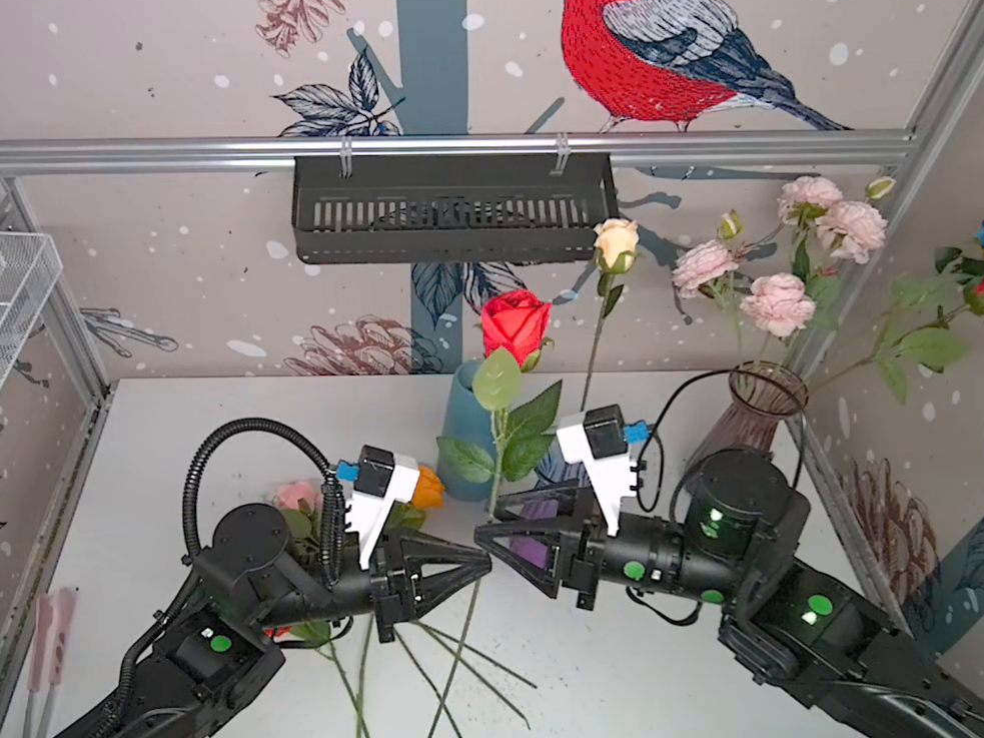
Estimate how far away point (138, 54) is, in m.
0.90
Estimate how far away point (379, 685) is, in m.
0.90
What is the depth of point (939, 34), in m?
0.88
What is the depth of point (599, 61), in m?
0.92
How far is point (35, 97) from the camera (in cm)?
93.1
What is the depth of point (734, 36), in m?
0.89
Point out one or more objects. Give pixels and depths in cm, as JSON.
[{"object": "red artificial rose", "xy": [916, 330], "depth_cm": 81.4}, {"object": "black hanging basket shelf", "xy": [421, 204], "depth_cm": 110.3}]
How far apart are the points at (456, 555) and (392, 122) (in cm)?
64.2
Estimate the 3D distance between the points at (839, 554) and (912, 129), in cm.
57.3
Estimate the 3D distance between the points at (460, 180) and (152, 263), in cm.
48.6
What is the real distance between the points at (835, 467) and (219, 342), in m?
1.04
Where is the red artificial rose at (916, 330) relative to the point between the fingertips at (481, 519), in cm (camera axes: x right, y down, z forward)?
50.7, -18.9, 20.2
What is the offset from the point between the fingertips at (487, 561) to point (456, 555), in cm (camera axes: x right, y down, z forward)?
-2.7, -0.7, -1.4
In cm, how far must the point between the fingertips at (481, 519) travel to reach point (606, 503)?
10.9
